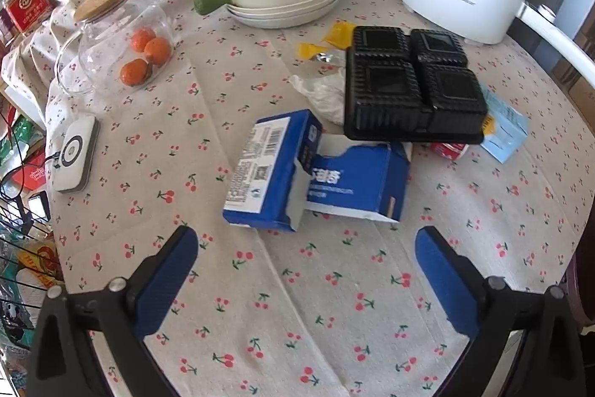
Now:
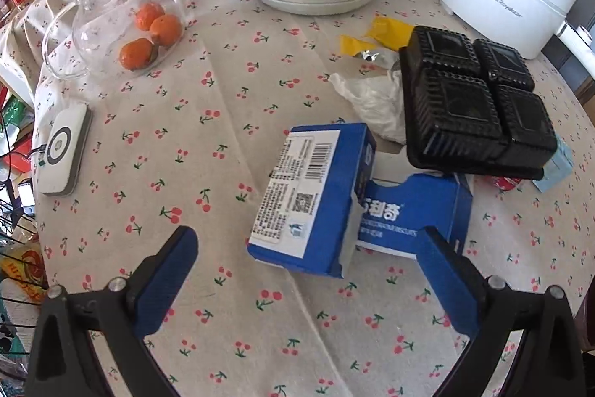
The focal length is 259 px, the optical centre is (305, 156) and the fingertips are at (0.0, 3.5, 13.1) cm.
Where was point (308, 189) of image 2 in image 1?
[265, 162]
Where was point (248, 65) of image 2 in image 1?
[226, 75]
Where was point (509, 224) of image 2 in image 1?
[465, 192]
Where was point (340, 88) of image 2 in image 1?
[298, 86]
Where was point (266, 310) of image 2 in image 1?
[240, 268]
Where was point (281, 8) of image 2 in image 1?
[253, 24]
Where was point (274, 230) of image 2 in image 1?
[241, 196]
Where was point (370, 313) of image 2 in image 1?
[330, 271]
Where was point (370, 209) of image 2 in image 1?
[316, 176]
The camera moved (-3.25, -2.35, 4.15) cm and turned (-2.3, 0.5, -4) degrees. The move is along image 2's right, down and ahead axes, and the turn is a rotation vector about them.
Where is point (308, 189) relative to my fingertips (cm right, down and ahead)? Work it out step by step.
Match in image 1: (265, 162)
Lens distortion: small
Corrected for the turn = (265, 162) rotated by (2.3, -0.5, 4) degrees = (263, 149)
Disparity in x = 263 - 308 = -45 px
Pixels from centre = 263 - 305 = -42 px
Depth = (focal length · move right - pixels from centre · move ahead) / disparity = (259 · (-3.25) - (-42) · 4.15) / (-45) = (-841.75 - (-174.3)) / (-45) = -667.45 / (-45) = 14.8 cm
Right of the camera = (x - centre x) · depth / focal length = (308 - 305) · 14.8 / 259 = 0.2 cm
Down from the camera = (y - centre y) · depth / focal length = (189 - 156) · 14.8 / 259 = 1.9 cm
Offset = (right, down, depth) - fingertips = (0.2, 1.9, 14.8) - (0.0, 3.5, 13.1) = (0.2, -1.6, 1.7) cm
Is that point where the fingertips would close? no
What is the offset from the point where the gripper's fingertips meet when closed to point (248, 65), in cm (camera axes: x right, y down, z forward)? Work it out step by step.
Match in image 1: (226, 75)
Lens distortion: too large to triangulate
Depth ≈ 23.1 cm
Right of the camera ≈ -5.4 cm
Down from the camera ≈ -8.5 cm
Offset = (right, down, depth) - fingertips = (-5.4, -8.5, 23.1) - (0.0, 3.5, 13.1) = (-5.4, -12.0, 10.0) cm
Is that point where the fingertips would close? no
